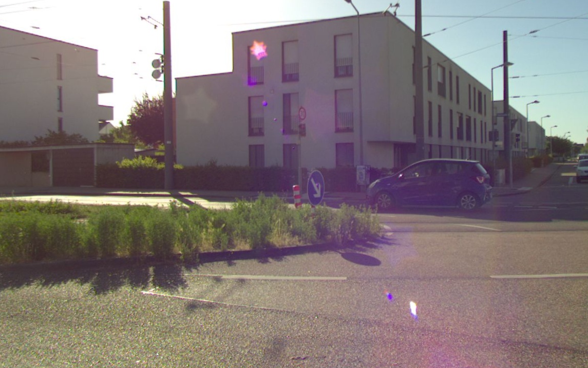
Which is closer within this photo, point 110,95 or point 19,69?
point 19,69

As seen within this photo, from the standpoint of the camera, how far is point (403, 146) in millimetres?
33416

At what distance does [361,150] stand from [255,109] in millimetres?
6958

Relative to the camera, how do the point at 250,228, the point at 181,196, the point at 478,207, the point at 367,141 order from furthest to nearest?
the point at 367,141
the point at 181,196
the point at 478,207
the point at 250,228

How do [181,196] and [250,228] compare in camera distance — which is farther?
[181,196]

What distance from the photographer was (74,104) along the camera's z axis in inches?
1894

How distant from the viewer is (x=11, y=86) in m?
42.2

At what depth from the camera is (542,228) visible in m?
11.0

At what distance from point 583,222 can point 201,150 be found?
76.4 feet

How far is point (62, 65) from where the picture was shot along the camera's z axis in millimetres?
46850

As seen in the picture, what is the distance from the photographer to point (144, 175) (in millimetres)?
28538

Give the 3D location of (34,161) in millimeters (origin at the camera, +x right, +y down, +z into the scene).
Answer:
(-19934, -1712, 39454)

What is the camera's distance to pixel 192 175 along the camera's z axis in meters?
27.2

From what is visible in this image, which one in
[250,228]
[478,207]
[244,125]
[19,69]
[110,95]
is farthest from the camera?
[110,95]

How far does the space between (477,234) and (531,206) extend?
7.29 metres

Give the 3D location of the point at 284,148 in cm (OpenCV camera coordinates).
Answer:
(-56, -199, 2921)

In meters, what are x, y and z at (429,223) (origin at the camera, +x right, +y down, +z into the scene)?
(3.24, 0.91, 12.31)

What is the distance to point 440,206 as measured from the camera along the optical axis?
1440cm

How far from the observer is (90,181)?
102 ft

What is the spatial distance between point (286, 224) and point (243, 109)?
72.3ft

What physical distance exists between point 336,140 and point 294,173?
4095 millimetres

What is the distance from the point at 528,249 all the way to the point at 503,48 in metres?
32.8

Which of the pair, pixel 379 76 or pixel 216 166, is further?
pixel 216 166
